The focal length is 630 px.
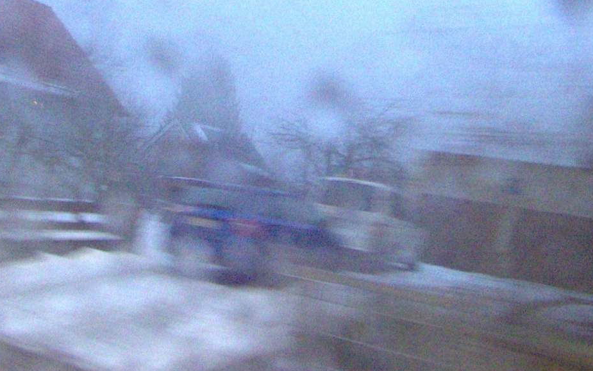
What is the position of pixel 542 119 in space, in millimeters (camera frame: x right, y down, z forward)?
(1456, -376, 3871)

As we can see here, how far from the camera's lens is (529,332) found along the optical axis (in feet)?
12.0

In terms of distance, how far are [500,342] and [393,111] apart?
1.49 meters

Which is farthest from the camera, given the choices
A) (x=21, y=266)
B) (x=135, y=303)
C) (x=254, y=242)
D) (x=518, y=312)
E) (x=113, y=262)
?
(x=113, y=262)

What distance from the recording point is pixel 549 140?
3732 millimetres

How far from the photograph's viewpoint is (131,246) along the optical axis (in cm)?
1018

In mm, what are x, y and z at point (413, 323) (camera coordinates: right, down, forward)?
(817, 939, 4468)

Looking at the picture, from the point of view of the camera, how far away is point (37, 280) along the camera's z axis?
7525mm

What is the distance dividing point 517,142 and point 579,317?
104 centimetres

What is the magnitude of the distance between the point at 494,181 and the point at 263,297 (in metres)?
4.73

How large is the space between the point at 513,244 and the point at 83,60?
35.9 feet

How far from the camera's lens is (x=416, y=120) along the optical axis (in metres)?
3.88

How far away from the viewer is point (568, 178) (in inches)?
162

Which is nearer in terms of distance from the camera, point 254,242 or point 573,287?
point 573,287

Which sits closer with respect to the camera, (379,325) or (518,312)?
(518,312)

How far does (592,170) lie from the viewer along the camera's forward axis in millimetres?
3523

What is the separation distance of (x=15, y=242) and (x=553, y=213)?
6781mm

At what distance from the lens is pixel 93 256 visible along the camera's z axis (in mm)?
9234

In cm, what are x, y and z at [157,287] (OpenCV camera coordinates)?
(-178, 125, 793)

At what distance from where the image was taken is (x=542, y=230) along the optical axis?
3833mm

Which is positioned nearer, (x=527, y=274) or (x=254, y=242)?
(x=527, y=274)

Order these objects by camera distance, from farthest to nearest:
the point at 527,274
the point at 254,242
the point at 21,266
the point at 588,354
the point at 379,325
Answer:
the point at 254,242 → the point at 21,266 → the point at 379,325 → the point at 527,274 → the point at 588,354

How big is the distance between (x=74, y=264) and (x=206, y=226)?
194 centimetres
